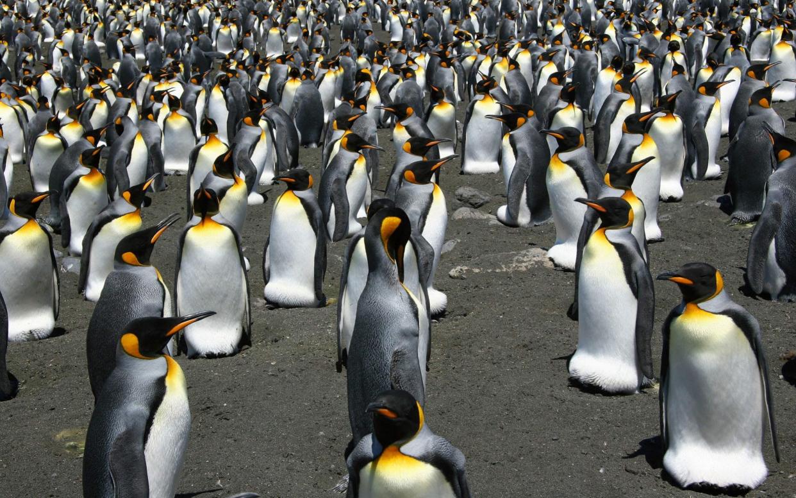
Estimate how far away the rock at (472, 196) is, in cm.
943.0
